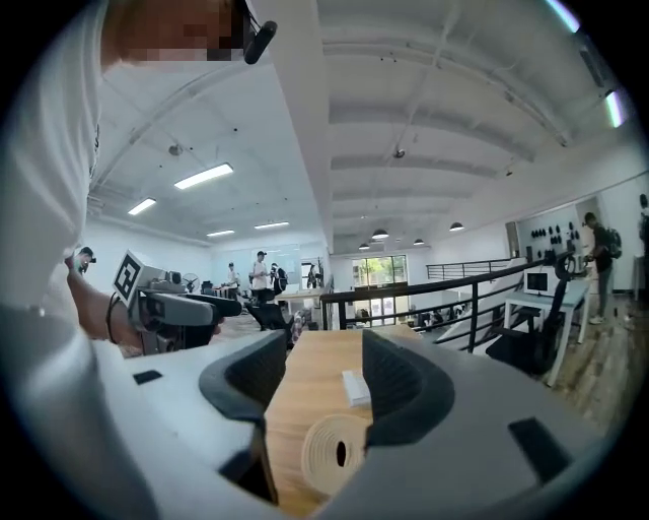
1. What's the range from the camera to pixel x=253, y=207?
16.3 feet.
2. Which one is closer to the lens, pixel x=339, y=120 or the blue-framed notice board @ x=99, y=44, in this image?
The camera can't see the blue-framed notice board from here.
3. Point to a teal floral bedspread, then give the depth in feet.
I can't answer that: there isn't a teal floral bedspread in the photo.
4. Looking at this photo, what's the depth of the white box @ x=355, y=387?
1.4 feet.
